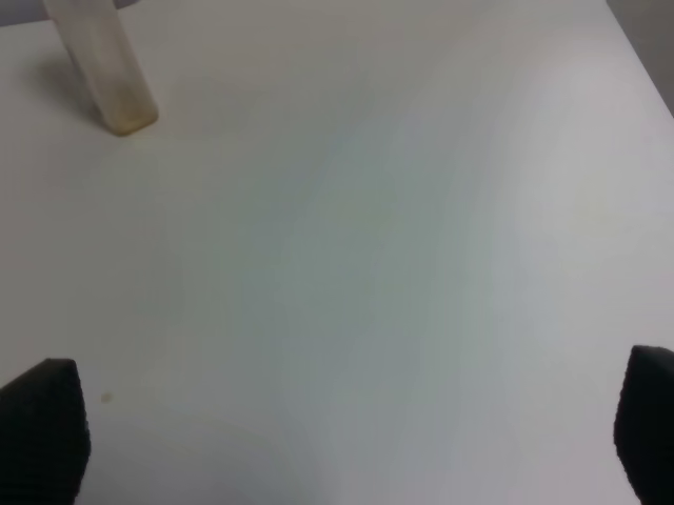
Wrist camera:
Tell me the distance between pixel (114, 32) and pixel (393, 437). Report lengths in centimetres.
33.6 centimetres.
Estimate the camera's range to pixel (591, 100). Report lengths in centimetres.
49.6 centimetres.
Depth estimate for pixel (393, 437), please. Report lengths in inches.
13.5 inches.
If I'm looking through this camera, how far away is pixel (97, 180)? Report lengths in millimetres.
481 millimetres.
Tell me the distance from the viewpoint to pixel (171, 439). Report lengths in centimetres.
35.0 centimetres.
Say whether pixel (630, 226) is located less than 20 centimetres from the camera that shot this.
No.
